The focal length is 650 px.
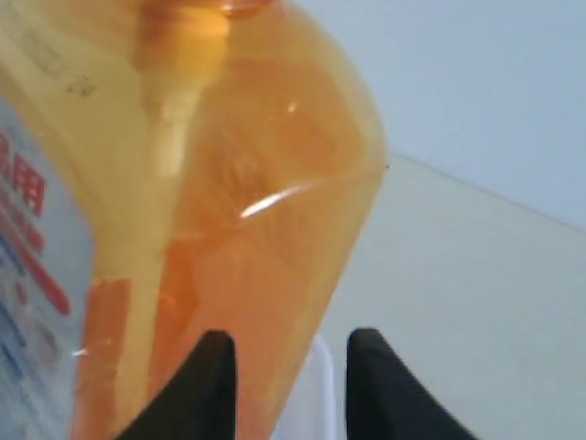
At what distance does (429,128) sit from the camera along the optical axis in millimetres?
498

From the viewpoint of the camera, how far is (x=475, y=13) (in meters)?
0.437

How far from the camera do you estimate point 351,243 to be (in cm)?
42.1

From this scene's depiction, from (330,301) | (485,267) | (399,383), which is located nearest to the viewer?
(399,383)

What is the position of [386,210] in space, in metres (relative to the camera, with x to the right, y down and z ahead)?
(0.065, -0.007, 0.459)

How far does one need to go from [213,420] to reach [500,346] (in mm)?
325

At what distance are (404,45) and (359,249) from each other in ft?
0.511

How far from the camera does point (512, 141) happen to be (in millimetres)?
480

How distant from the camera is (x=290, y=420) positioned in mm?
312

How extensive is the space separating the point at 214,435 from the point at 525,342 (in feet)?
1.112

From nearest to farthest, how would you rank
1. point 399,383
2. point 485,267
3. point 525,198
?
point 399,383, point 485,267, point 525,198

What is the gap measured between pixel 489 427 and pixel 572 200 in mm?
223

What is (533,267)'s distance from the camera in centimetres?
44.8

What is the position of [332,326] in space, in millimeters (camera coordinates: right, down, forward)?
(22, 59, 365)

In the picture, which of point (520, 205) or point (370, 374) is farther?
point (520, 205)

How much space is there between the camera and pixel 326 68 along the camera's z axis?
1.608 feet

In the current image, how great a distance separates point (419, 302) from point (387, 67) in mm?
184

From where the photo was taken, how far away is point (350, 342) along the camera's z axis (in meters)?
0.112

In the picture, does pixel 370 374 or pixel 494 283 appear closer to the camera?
pixel 370 374

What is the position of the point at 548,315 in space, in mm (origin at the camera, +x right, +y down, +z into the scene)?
(160, 60, 413)

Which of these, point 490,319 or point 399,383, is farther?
point 490,319

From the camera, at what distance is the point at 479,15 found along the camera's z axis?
0.436m

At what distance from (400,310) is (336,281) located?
4.1cm
